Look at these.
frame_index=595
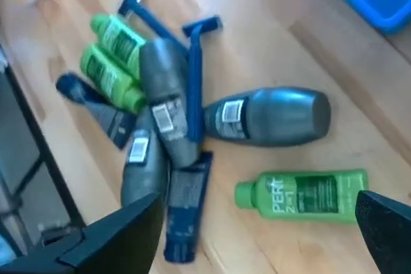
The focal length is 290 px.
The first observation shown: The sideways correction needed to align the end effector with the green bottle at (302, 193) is 0.03 metres right.
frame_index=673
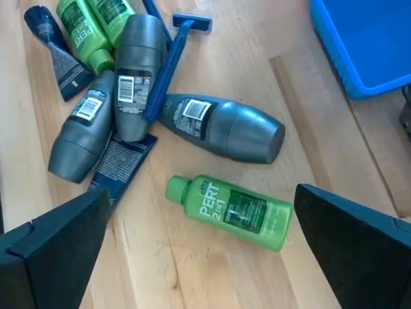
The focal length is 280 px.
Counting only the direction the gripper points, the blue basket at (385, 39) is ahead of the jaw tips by 0.14 metres.
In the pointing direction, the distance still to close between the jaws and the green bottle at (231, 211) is 0.09 metres.
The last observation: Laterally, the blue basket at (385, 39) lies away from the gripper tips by 0.15 metres right.
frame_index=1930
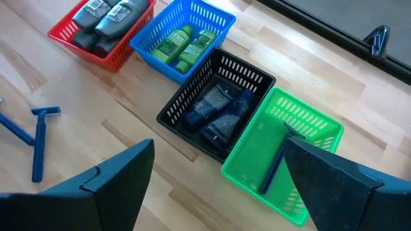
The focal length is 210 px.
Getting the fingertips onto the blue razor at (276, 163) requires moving 0.10 metres right, 0.12 metres down and 0.17 metres forward.
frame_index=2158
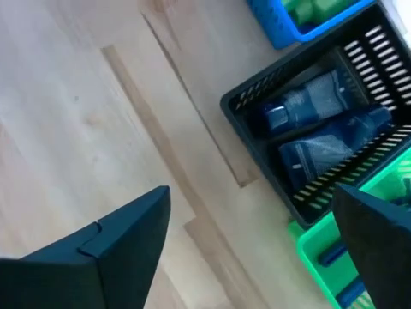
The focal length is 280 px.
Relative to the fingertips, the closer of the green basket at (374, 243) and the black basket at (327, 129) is the green basket.
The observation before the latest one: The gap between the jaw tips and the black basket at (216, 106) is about 0.23 metres.
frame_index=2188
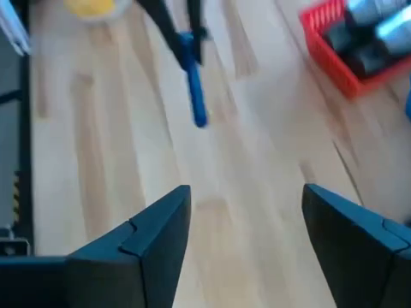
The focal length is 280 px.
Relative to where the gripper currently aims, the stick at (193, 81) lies 0.04 metres left and 0.03 metres up.
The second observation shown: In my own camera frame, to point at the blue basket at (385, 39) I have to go up.
